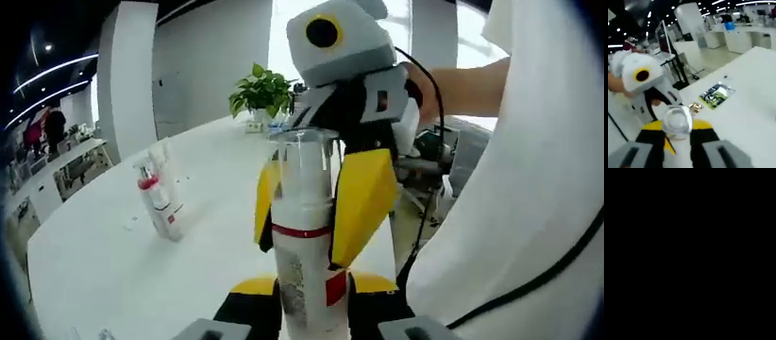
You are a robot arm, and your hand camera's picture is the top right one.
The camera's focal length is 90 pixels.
In this image, the depth of the spot at (747, 44) is roughly 2.1 m.
The packet seen at (716, 94) has a depth from the camera of 0.4 m.
The distance between the lens and the spot at (693, 73) is 2.2 m.
Relative to the camera, the spot at (736, 12) sits at a depth of 3.3 m.
The camera sees the spot at (673, 8) at a depth of 3.7 m.
The nearer to the camera, of the spot at (677, 104) and the spot at (680, 45), is the spot at (677, 104).
Straight-line distance, the spot at (747, 44) to the spot at (677, 104): 2.8 m.
A straight line from the spot at (673, 8) to the packet seen at (716, 94) would be 5.3 m long.
